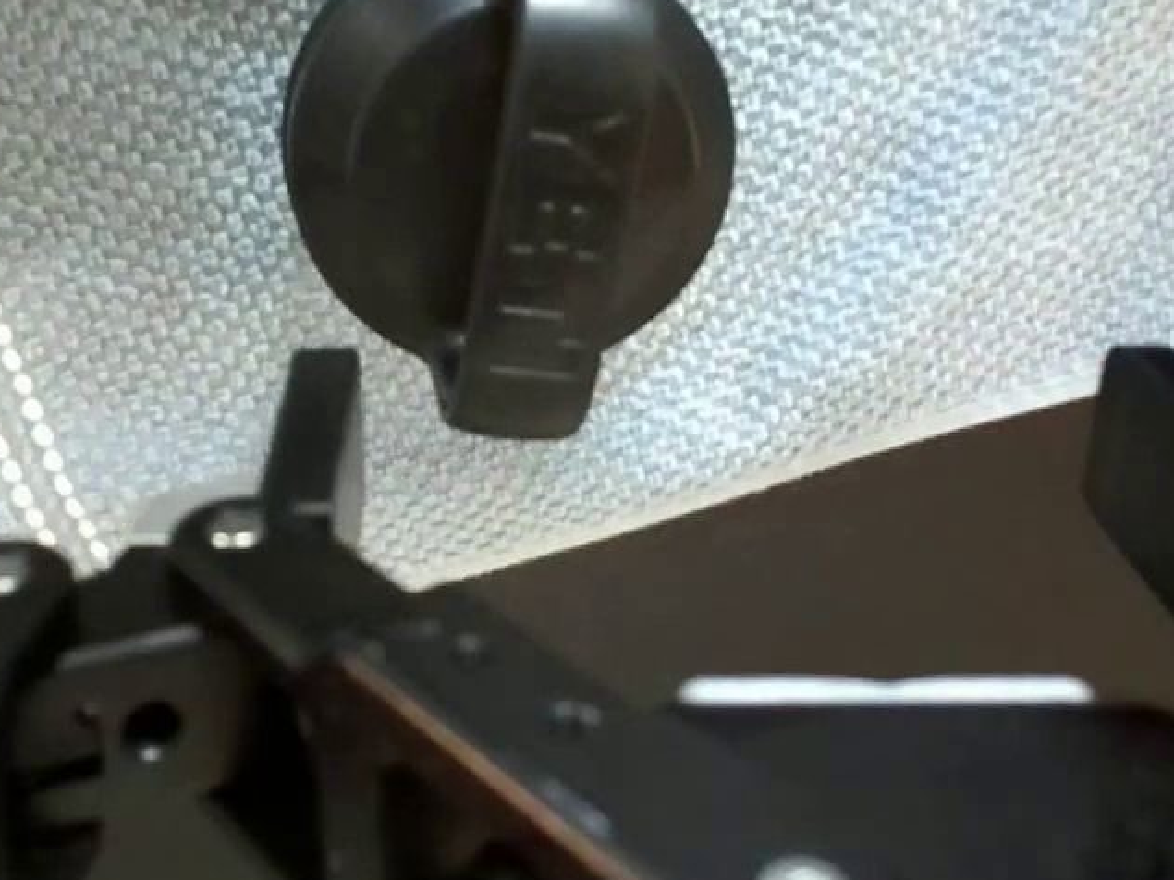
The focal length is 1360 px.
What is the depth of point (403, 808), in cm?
10.0
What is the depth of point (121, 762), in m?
0.114
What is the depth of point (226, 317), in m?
0.274
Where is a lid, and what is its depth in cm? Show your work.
Position in the image: (439, 143)
Endpoints: (315, 20), (677, 293)
Size in the image = √((677 - 315)² + (293 - 20)²) = 453 px
True size ≈ 7.4 cm
Distance = focal length × true size / size in the image = 1360 × 7.4 / 453 = 22.2 cm
